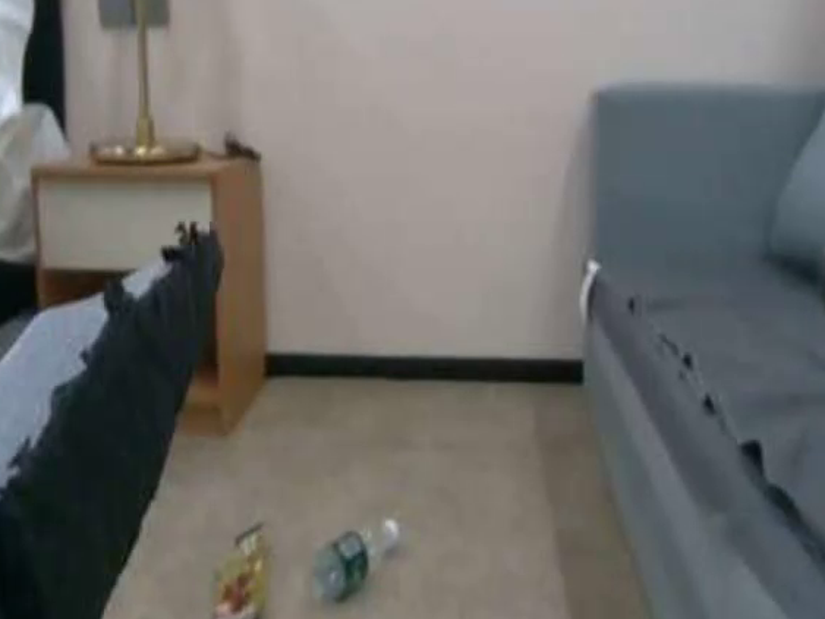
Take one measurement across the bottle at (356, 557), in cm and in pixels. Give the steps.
Physical span ≈ 16.5 cm
Edges: (313, 586), (399, 529)
Apparent span = √((399 - 313)² + (586 - 529)²) = 103 px
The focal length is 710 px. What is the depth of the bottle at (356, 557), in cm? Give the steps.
Distance = focal length × physical span / apparent span = 710 × 16.5 / 103 = 113.7 cm
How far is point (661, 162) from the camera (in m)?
1.593
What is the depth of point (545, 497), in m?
1.343
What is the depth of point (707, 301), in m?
1.174
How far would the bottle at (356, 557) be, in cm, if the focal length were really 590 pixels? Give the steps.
Distance = focal length × physical span / apparent span = 590 × 16.5 / 103 = 94.5 cm
